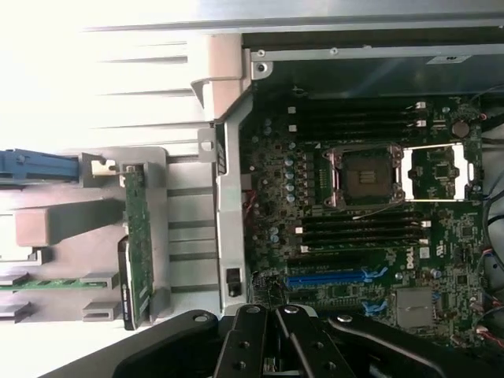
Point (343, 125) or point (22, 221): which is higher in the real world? Point (22, 221)
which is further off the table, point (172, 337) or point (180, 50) Point (172, 337)
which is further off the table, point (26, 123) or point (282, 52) Point (282, 52)
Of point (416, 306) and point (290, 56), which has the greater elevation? Point (290, 56)
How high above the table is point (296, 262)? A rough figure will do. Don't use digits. Two centimetres
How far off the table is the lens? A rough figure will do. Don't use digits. Thirty-eight centimetres
